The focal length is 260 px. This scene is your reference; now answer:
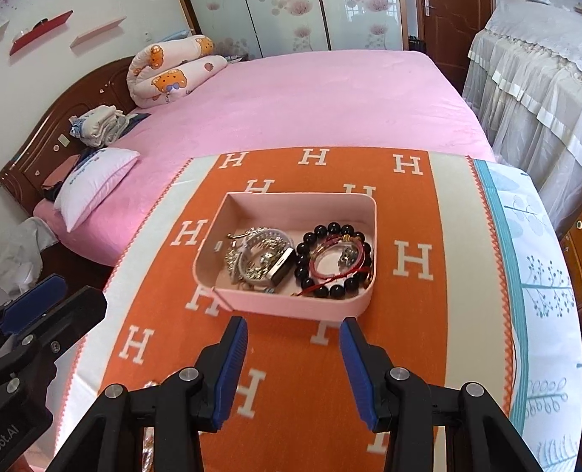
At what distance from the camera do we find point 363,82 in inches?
37.87

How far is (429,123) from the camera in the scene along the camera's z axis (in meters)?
0.670

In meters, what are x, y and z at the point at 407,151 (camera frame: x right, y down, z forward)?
(0.190, -0.143, 0.384)

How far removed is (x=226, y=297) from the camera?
239 mm

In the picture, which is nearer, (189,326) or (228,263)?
(189,326)

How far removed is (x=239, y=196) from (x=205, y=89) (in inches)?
57.96

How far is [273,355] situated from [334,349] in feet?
0.188

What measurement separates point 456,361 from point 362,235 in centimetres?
16.5

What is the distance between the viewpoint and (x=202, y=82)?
5.077ft

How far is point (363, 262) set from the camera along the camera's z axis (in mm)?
251

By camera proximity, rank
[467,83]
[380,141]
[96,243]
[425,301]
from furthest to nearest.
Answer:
[467,83], [96,243], [380,141], [425,301]

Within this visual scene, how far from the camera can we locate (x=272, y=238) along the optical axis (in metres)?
0.305

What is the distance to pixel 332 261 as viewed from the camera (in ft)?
0.912

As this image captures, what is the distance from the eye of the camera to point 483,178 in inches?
12.63

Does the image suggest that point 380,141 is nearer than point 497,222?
No

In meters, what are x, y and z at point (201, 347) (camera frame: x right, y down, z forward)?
(-0.094, 0.115, 0.244)

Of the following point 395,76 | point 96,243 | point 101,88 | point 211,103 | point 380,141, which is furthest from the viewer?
point 101,88

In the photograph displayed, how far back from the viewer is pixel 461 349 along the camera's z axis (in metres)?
0.189

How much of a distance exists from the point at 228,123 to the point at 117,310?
80.1cm

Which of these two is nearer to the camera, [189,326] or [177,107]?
[189,326]

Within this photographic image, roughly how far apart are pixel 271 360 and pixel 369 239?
0.166 meters

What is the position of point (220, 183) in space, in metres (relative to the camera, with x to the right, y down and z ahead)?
(-0.117, -0.089, 0.421)

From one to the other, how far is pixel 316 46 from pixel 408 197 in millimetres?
2595
